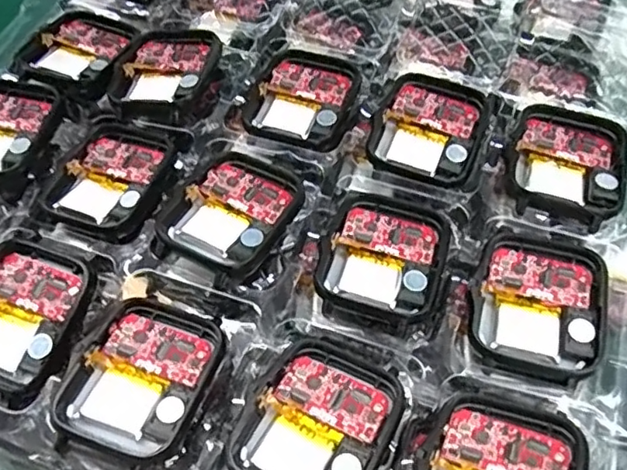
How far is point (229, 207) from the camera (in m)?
0.186
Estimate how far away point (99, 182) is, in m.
0.202
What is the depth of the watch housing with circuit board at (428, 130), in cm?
21.0
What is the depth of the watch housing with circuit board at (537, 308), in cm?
17.4
